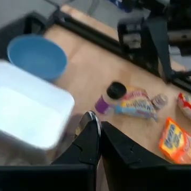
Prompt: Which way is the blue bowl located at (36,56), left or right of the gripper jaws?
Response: left

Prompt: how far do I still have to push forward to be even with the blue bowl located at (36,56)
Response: 15.6in

